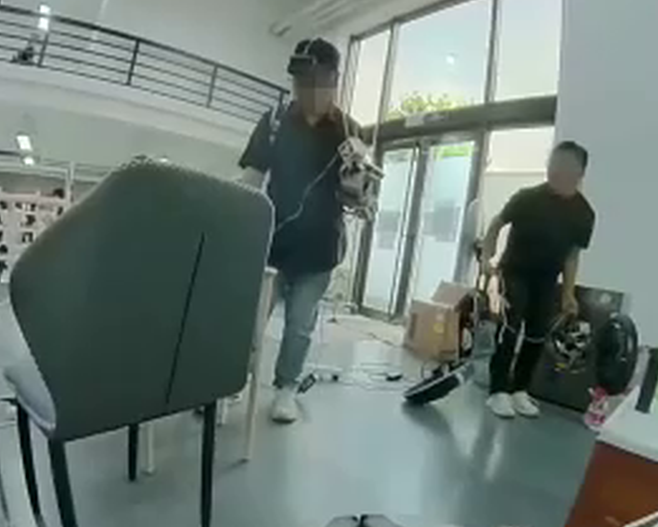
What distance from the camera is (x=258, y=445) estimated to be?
126.7 centimetres

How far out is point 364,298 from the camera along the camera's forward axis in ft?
15.838

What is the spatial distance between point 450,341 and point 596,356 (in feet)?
4.198

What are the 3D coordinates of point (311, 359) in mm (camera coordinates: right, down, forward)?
(-123, 646, 2519)

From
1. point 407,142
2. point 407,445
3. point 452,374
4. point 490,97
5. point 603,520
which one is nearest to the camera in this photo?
point 603,520

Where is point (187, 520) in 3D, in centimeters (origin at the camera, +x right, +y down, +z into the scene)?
(-37.2, 63.9, 80.0)

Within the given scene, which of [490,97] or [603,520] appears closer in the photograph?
[603,520]

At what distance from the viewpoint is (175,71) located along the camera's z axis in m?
4.698

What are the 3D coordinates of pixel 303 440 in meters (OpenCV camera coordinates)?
(-0.103, 0.676, 1.358)

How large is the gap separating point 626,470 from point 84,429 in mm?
992

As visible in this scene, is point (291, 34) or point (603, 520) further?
point (291, 34)

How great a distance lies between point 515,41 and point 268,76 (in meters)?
3.429

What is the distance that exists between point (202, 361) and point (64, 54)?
5110 millimetres

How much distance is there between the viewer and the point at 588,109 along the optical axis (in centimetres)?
291.5

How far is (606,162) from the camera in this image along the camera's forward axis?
2.783 m

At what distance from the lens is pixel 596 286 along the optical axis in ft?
8.936

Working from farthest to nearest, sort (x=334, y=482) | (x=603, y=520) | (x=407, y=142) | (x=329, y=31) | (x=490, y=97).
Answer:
(x=329, y=31), (x=407, y=142), (x=490, y=97), (x=334, y=482), (x=603, y=520)

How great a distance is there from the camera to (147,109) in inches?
174.51

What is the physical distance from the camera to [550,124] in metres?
3.394

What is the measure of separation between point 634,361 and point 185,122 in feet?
17.164

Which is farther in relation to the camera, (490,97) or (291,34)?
(291,34)

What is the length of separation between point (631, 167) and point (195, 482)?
361.9cm

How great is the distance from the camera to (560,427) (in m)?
1.782
